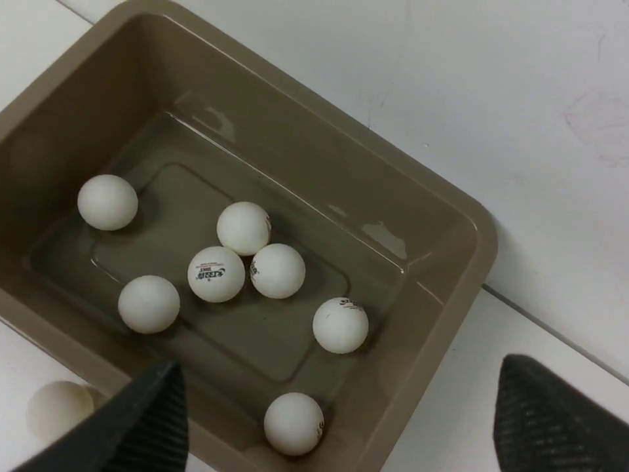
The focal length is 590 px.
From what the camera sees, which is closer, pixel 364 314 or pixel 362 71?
pixel 362 71

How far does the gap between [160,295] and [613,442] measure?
1.084 feet

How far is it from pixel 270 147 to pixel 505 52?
19.3 cm

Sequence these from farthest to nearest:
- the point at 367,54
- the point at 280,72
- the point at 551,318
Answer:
the point at 551,318 → the point at 280,72 → the point at 367,54

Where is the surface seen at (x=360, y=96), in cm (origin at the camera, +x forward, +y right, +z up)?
(36.8, 2.9, 8.6)

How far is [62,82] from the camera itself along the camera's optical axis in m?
0.359

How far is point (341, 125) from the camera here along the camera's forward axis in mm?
369

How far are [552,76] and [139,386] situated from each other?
24.3 centimetres

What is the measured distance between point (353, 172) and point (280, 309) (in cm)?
11.2

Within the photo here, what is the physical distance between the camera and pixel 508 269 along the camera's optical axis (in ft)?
1.406

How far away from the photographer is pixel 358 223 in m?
0.440

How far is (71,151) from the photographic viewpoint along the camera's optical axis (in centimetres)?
39.6

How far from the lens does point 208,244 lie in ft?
1.425

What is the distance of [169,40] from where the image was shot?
1.303 ft

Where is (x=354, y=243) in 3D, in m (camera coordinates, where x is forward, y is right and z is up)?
(0.448, 0.030, -0.006)

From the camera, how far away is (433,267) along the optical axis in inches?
15.99

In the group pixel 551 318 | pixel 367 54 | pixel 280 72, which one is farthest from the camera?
pixel 551 318

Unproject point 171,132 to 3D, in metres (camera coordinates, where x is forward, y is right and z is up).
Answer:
(0.458, -0.109, 0.079)

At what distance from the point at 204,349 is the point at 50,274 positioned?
115 mm

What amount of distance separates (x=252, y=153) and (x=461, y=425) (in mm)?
254

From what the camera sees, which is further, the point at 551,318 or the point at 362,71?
the point at 551,318

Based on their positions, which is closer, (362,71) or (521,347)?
(362,71)

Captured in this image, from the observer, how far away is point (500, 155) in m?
0.340
